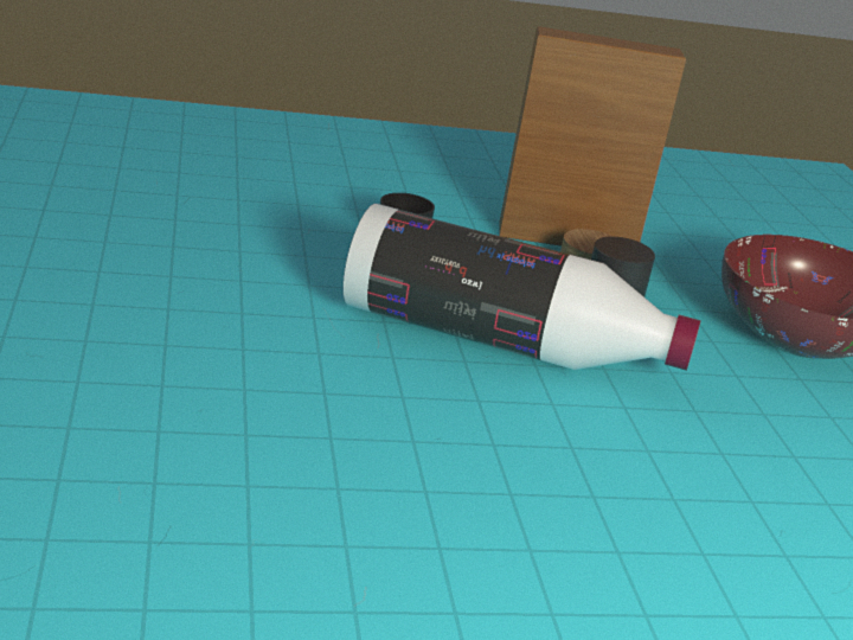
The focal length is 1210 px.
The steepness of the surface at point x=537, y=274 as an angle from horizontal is 35°.
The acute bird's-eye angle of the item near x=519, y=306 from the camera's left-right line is 18°.
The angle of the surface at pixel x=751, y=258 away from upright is 20°.
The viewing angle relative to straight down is 63°.
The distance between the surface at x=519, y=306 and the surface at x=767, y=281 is 0.230 meters.
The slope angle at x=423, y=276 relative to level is 69°.
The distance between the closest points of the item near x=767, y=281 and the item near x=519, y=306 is 0.059 meters.
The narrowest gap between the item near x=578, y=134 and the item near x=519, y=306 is 0.123 meters.
